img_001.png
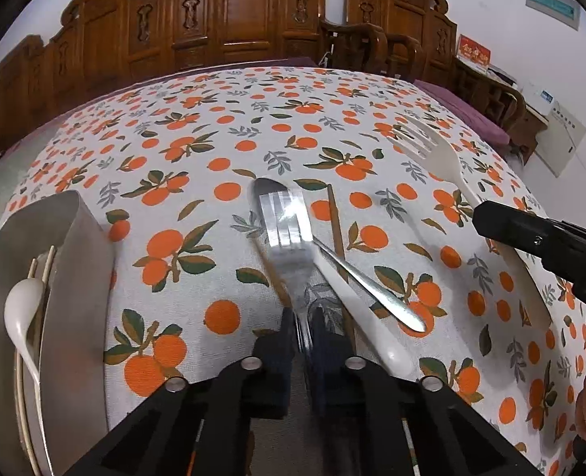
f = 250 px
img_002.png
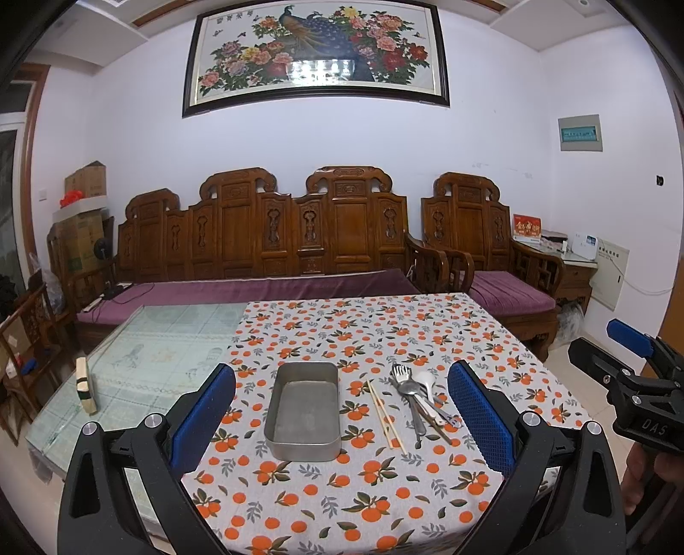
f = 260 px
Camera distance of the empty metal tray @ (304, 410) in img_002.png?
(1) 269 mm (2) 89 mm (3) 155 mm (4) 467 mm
4
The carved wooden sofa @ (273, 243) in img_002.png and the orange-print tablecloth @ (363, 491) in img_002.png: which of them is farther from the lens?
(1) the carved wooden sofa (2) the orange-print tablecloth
1
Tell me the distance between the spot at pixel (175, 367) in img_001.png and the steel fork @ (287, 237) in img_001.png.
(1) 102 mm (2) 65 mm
1
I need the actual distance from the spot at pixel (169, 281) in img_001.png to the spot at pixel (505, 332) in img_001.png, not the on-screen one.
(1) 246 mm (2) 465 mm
1
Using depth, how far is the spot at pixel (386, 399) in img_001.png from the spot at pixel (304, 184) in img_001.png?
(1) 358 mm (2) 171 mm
2
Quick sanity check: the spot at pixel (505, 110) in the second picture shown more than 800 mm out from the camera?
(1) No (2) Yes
2
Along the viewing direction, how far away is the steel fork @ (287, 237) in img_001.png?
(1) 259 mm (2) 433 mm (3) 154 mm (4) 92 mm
3
